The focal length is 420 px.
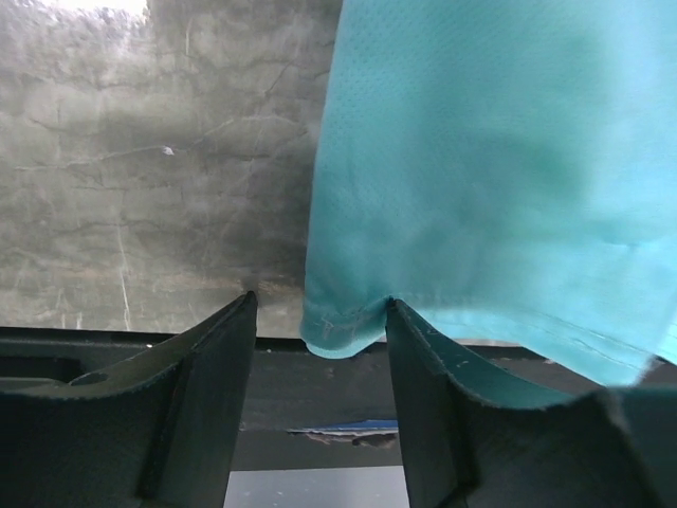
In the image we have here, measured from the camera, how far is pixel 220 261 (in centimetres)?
13.9

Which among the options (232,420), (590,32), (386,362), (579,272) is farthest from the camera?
(386,362)

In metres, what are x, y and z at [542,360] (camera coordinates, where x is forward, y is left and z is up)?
(0.200, -0.100, -0.050)

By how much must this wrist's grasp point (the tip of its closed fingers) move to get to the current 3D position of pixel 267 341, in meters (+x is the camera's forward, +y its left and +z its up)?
(0.022, 0.023, -0.017)

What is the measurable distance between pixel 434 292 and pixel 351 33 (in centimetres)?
9.0

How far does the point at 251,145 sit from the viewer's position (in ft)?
0.36

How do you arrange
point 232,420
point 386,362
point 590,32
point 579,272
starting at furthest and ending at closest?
point 386,362 → point 579,272 → point 232,420 → point 590,32

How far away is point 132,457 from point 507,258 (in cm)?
12.2

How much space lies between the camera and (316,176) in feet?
0.39

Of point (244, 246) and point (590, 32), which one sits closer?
point (590, 32)

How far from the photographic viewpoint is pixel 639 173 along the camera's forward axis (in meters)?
0.12

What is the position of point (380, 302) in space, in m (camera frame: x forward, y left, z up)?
(0.148, -0.015, -0.016)

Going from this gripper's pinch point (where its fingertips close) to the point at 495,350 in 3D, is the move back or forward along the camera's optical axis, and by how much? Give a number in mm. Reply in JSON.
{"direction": "forward", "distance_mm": 42}

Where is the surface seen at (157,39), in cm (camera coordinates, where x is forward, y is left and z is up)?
(9.1, 4.0, 4.8)

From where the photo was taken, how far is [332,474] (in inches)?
10.48

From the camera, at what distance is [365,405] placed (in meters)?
0.21

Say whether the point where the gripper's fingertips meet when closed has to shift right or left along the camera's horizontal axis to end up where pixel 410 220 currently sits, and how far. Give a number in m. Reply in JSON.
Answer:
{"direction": "right", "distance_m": 0.029}

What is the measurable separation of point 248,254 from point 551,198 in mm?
97

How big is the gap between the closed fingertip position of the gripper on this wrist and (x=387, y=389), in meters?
0.08

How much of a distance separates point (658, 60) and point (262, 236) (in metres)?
0.12

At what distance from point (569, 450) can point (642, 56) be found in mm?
105

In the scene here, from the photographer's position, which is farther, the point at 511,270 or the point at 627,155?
the point at 511,270

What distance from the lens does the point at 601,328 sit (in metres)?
0.14

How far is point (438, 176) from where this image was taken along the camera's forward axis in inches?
4.77

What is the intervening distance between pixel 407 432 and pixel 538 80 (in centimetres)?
9.5

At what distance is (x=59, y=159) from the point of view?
0.11 m

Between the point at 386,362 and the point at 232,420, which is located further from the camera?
the point at 386,362
